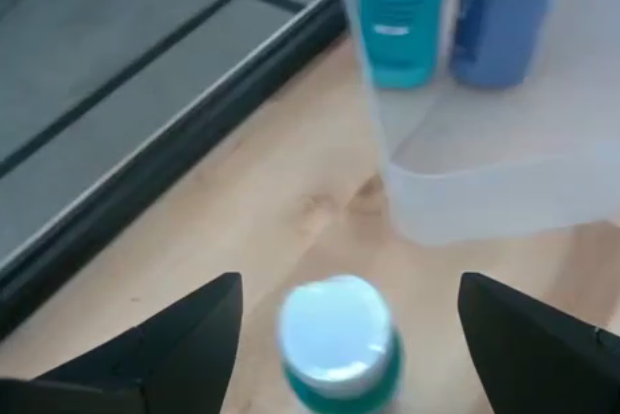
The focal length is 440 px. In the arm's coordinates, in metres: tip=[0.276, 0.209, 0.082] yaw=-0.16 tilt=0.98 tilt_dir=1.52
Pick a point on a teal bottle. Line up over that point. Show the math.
Teal bottle: at (338, 350)
Spot straight below the gripper: (367, 329)
Error right in the picture ≈ -0.009 m
Error up in the picture ≈ -0.007 m
Picture right, in the arm's axes = (cos(yaw), sin(yaw)) = (cos(-0.16), sin(-0.16)) = (0.987, -0.159)
Picture up, in the arm's axes = (-sin(yaw), cos(yaw)) = (0.159, 0.987)
Move = error right × picture right + error up × picture up = -0.009 × (0.987, -0.159) + (-0.007) × (0.159, 0.987) = (-0.010, -0.005) m
Target = tip + move = (0.276, 0.209) + (-0.010, -0.005) = (0.266, 0.204) m
Length of the move = √((-0.010)² + (-0.005)²) = 0.011 m
Lined up before moving (within 0.02 m)? 0.011 < 0.02, so yes
